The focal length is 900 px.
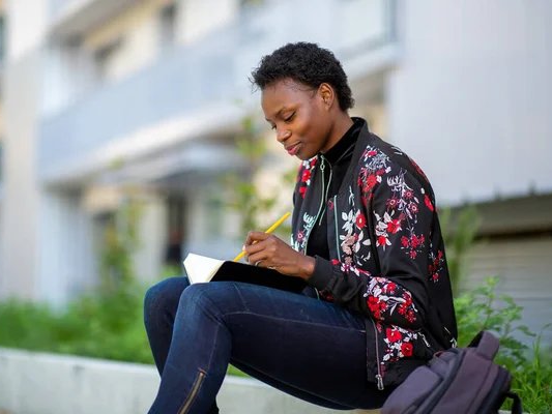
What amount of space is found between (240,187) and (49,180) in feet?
35.3

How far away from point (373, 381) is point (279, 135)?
0.81m

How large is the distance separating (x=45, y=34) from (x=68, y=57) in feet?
2.34

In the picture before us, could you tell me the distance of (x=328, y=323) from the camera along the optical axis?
2.49 meters

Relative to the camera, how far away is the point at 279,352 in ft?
8.20

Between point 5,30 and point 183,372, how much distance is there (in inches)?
719

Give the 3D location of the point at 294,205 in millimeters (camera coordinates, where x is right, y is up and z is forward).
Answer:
(64, 5, 3099)

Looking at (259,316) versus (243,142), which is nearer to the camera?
(259,316)

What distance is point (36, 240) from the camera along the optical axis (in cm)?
1762

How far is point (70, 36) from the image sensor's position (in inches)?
676

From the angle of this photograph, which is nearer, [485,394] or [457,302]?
[485,394]

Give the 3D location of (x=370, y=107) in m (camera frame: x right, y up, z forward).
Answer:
(1.08, 1.15, 10.40)

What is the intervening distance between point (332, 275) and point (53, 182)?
50.0 feet

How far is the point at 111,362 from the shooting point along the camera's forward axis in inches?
191

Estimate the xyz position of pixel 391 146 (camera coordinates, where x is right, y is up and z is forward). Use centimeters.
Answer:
(35, 18, 272)

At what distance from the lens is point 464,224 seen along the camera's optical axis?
5443 mm

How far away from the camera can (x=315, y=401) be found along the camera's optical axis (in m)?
2.81

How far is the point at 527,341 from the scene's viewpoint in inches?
178

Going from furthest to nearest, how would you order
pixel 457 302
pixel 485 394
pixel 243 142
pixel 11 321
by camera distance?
pixel 11 321
pixel 243 142
pixel 457 302
pixel 485 394

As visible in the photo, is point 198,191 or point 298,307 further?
point 198,191

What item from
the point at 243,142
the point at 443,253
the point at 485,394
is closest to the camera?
the point at 485,394

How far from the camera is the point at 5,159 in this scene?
18.6m

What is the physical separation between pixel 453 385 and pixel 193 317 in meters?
0.71
